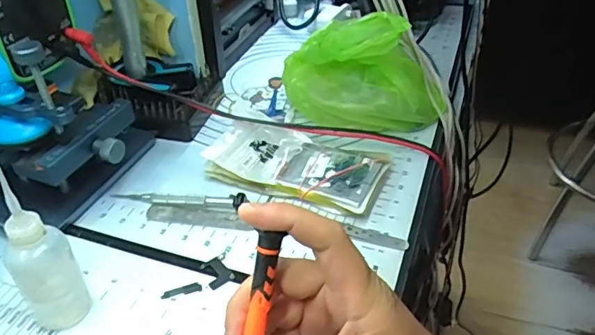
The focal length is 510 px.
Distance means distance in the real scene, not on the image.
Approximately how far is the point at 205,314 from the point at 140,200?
0.137 meters

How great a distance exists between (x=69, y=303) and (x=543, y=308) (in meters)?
1.157

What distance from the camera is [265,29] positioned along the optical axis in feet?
2.384

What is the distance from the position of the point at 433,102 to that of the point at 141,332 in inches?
13.74

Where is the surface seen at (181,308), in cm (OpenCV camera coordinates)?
(-8.2, 10.0, 36.2)

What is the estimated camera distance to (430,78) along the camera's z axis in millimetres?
529

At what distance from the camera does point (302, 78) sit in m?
0.519

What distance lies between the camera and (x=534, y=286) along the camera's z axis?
4.144ft

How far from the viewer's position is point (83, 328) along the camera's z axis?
35.4cm

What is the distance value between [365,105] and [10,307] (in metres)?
0.333

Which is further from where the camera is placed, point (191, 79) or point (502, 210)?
point (502, 210)

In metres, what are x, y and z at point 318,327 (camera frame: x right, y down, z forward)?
(0.012, 0.091, 0.291)

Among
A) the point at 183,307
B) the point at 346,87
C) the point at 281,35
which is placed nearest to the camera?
the point at 183,307

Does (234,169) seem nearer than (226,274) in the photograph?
No

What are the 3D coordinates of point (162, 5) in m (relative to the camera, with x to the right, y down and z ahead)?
(-0.145, -0.174, 0.550)

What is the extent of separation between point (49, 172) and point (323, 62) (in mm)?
267

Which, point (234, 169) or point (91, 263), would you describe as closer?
point (91, 263)

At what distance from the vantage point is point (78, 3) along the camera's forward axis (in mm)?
546

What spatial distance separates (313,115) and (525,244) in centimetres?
108.0

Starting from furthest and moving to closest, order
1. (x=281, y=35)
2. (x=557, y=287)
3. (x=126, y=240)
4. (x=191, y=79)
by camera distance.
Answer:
(x=557, y=287)
(x=281, y=35)
(x=191, y=79)
(x=126, y=240)

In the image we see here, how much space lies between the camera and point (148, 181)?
1.521ft

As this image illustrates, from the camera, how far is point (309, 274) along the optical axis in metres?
0.276

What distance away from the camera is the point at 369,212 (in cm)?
42.4
